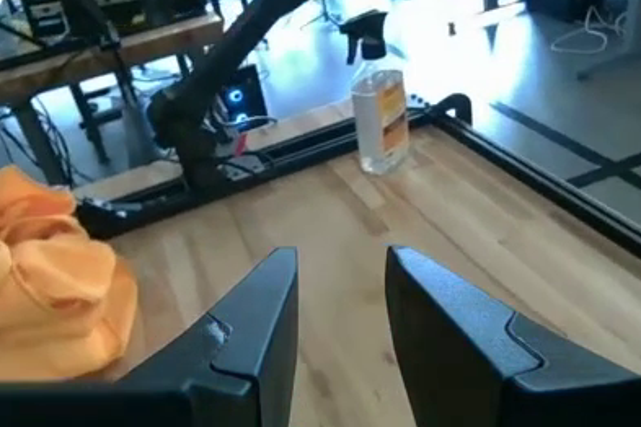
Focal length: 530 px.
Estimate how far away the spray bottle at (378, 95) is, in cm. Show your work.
Real size ≈ 21.9 cm
Endpoints: (365, 13), (390, 169)
Size in the image = sqrt((390 - 365)^2 + (169 - 13)^2) = 158 px
Depth = focal length * real size / size in the image = 530 * 21.9 / 158 = 73.5 cm
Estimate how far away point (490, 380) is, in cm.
6.3
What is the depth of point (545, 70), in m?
2.892
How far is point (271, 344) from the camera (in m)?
0.065
